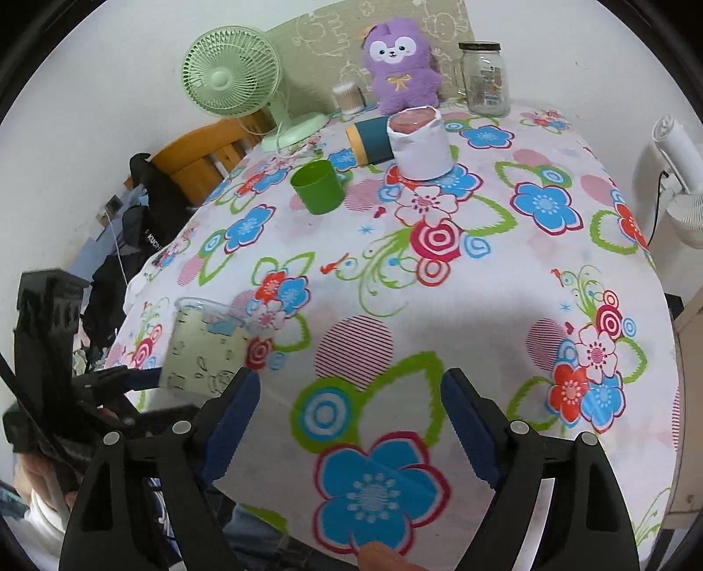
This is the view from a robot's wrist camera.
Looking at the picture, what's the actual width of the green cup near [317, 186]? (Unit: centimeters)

4.8 centimeters wide.

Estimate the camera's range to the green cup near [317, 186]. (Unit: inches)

The camera is 10.7 inches from the green cup near [317, 186].

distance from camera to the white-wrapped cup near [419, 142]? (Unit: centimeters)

It's 23.9 centimeters away.

